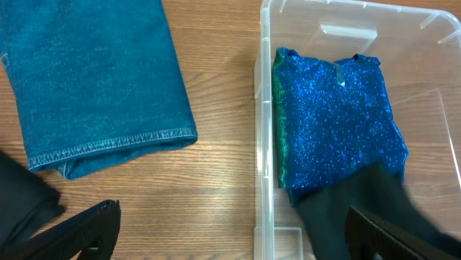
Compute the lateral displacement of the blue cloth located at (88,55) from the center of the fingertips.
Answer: 7.9 in left
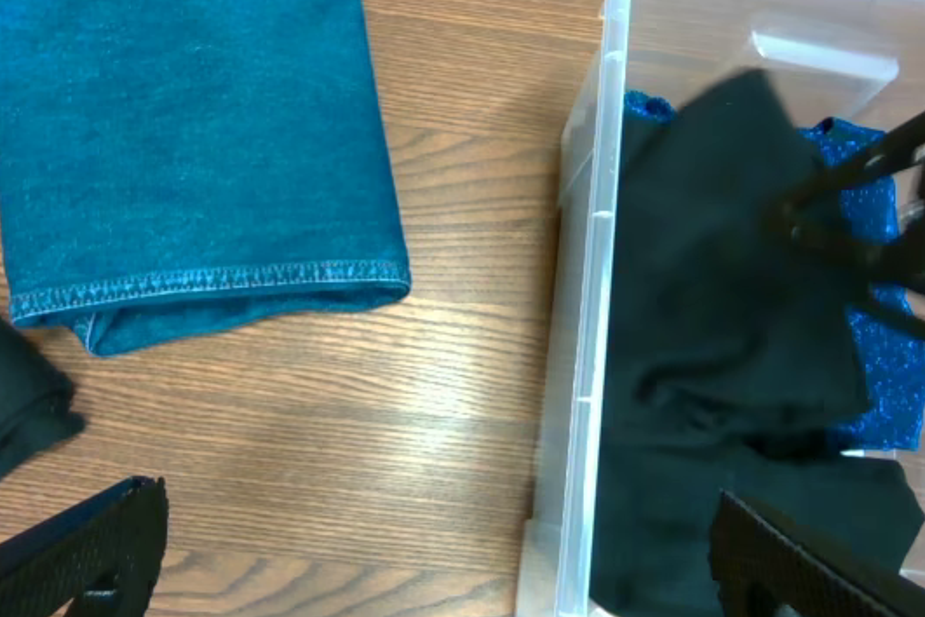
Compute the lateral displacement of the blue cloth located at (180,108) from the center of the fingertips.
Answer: 5.7 in left
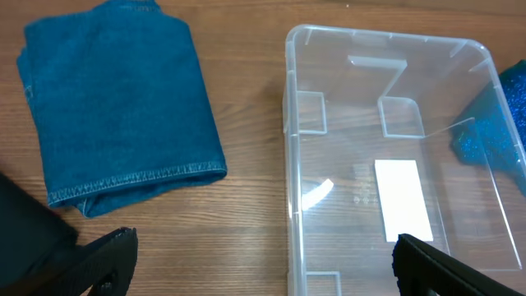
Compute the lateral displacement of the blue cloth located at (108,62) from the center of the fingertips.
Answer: 8.6 in left
